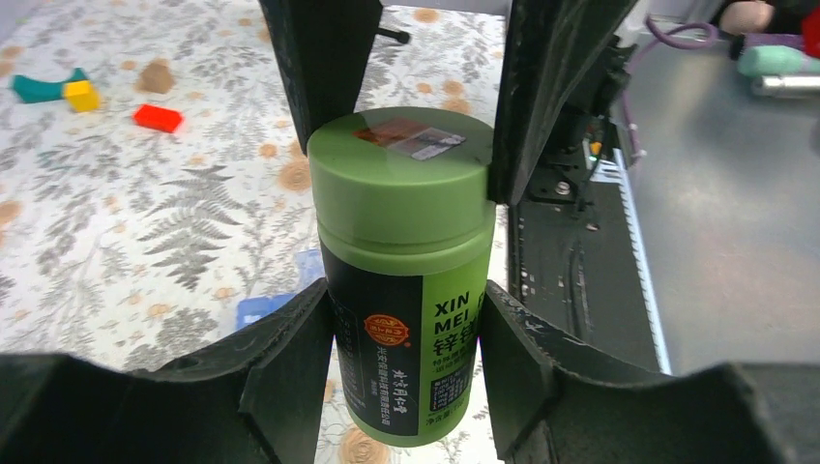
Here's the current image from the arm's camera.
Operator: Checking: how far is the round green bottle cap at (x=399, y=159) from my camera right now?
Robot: 9.6cm.
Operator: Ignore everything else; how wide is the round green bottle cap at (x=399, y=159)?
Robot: 4.0cm.
